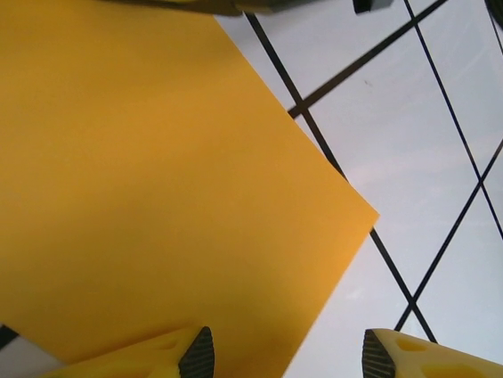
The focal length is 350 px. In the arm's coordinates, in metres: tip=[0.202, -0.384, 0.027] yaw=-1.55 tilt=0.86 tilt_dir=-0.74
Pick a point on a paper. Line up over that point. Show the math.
Paper: at (169, 202)
Spot straight below the gripper: (250, 333)
Gap right in the image ≈ -0.027 m
Gap up in the image ≈ 0.038 m
Image right, in the arm's axes = (cos(yaw), sin(yaw)) = (cos(-1.55), sin(-1.55)) = (0.021, -1.000)
Image up, in the arm's axes = (-sin(yaw), cos(yaw)) = (1.000, 0.021)
Move = gap right * image right + gap up * image up = -0.027 * (0.021, -1.000) + 0.038 * (1.000, 0.021) = (0.037, 0.028) m
Goal = tip + move = (0.202, -0.384) + (0.037, 0.028) = (0.239, -0.356) m
Length of the move = sqrt(0.037^2 + 0.028^2) = 0.046 m
Lined up to begin with (within 0.02 m)? 0.046 >= 0.02, so no
